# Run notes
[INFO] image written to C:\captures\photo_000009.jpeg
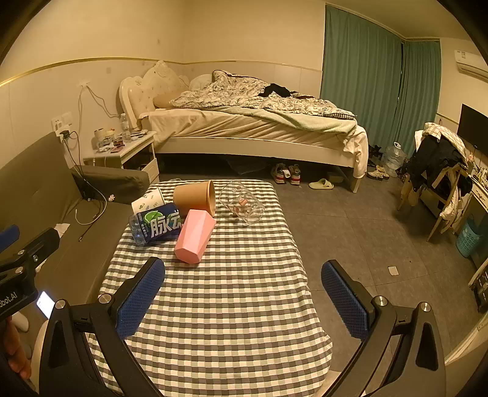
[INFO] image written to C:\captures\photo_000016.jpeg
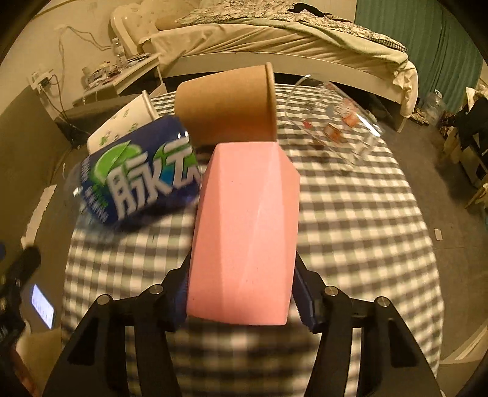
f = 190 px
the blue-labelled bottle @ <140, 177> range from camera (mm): 113
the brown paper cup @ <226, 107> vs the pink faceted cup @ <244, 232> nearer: pink faceted cup
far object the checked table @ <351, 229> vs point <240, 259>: checked table @ <351, 229>
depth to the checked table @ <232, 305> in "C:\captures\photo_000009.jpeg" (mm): 282
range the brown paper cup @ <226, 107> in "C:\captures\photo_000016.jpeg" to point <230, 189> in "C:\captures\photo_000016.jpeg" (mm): 87
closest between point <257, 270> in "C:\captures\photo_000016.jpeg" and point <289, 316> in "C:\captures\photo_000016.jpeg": point <257, 270> in "C:\captures\photo_000016.jpeg"
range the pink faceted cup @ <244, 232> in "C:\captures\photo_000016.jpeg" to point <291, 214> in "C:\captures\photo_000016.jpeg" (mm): 27
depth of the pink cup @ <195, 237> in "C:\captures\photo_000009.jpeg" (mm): 336
